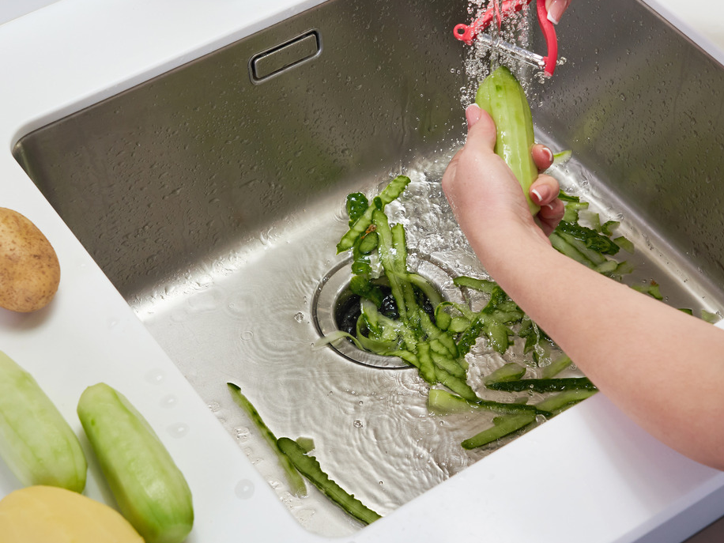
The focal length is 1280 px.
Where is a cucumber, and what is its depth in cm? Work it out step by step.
Position in the image: (511, 126)
Edge pixels: (495, 69), (535, 213)
Size in pixels = sqrt((535 - 495)**2 + (213 - 69)**2) = 149 px
Actual size ~ 11.3 cm
Distance = focal length * actual size / size in pixels = 1280 * 11.3 / 149 = 97.1 cm
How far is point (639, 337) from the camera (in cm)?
70.6
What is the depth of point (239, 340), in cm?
104.9
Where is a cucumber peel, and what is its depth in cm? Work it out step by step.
Position in the image: (326, 481)
Edge pixels: (278, 439), (372, 522)
Size in pixels = sqrt((372 - 278)**2 + (522 - 439)**2) = 125 px
Actual size ~ 8.9 cm
Distance = focal length * actual size / size in pixels = 1280 * 8.9 / 125 = 91.1 cm
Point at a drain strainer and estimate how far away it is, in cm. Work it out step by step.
Position in the image: (348, 307)
Edge pixels: (313, 324), (452, 280)
Size in pixels = sqrt((452 - 313)**2 + (324 - 280)**2) = 146 px
Actual size ~ 12.4 cm
Distance = focal length * actual size / size in pixels = 1280 * 12.4 / 146 = 108.7 cm
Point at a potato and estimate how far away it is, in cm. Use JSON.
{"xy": [58, 520], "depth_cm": 66.0}
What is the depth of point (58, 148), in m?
0.960
